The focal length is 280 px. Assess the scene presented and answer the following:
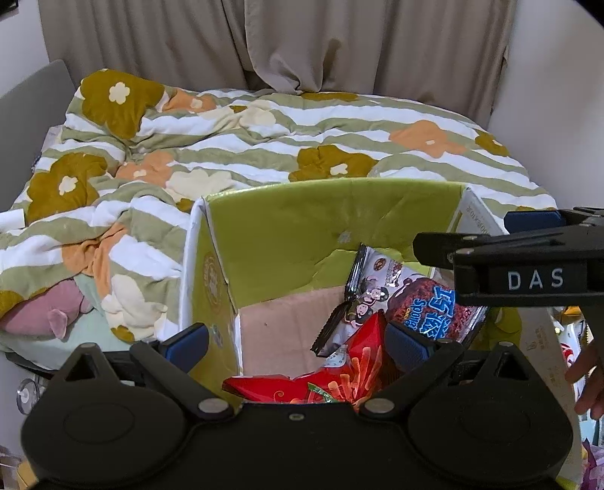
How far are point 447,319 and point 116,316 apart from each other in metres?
0.536

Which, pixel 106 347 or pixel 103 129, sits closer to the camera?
pixel 106 347

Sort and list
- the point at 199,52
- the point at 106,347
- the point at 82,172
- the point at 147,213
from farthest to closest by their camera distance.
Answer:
1. the point at 199,52
2. the point at 82,172
3. the point at 147,213
4. the point at 106,347

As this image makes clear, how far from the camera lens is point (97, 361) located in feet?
0.234

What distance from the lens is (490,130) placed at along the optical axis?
3.639 ft

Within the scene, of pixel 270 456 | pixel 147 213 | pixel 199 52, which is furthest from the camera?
pixel 199 52

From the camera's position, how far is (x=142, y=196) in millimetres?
551

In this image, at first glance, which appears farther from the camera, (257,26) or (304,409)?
(257,26)

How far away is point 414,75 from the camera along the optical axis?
1.023m

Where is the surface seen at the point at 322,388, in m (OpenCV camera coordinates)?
(0.016, 0.077, 0.159)

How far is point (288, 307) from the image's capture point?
276 millimetres

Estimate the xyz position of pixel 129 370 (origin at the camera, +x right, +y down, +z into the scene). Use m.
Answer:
(-0.060, 0.039, 0.082)

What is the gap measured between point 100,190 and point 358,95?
39.93 inches

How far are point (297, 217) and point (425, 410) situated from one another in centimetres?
19.0

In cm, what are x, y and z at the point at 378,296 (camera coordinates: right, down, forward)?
(6.7, 2.9, 22.5)

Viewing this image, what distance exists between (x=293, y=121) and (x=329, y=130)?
0.413 feet

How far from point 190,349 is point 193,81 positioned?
1316mm

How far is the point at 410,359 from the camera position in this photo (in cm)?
10.8

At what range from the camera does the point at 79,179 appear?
58.3cm

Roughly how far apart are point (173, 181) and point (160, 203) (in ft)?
0.425

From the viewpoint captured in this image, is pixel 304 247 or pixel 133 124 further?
pixel 133 124

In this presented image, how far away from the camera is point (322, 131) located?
0.838 m

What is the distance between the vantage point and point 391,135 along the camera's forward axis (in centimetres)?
83.3
